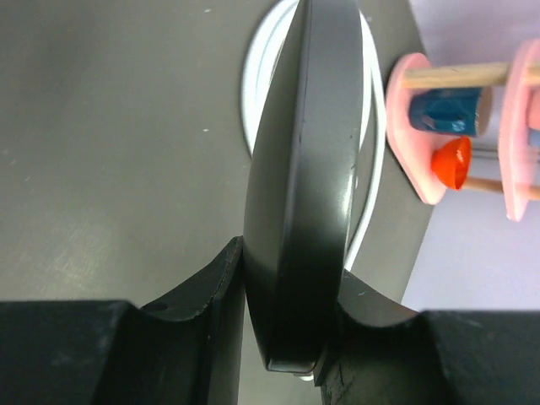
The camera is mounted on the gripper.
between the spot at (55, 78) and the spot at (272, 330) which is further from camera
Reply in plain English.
Measured from the camera, the farther of the spot at (55, 78) and the spot at (272, 330) is the spot at (55, 78).
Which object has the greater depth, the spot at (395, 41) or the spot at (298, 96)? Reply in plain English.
Of the spot at (395, 41) and the spot at (298, 96), the one with the larger depth is the spot at (395, 41).
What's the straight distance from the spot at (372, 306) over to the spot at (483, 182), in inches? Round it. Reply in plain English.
The vector from the spot at (372, 306) to the spot at (483, 182) has a length of 31 inches.
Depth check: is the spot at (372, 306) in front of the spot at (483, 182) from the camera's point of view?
Yes.
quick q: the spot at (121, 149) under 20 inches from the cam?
Yes.
